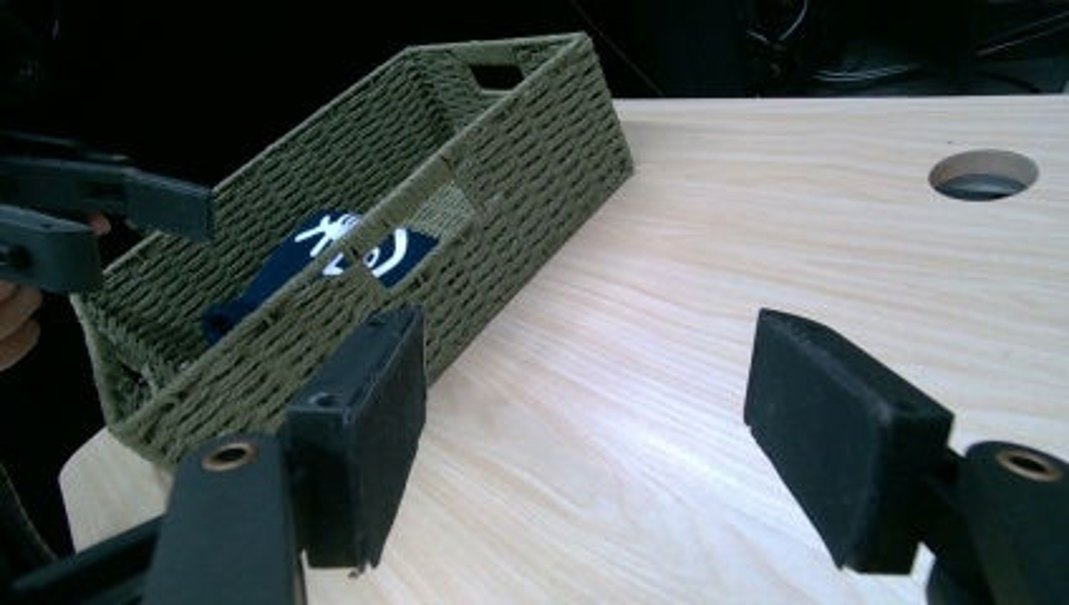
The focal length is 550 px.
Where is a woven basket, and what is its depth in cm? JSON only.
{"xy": [462, 160], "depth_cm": 35.1}
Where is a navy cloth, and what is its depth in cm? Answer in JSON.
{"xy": [407, 245], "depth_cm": 41.3}
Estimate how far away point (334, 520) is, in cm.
6.9
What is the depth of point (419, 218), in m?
0.548
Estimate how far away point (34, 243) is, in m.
0.181
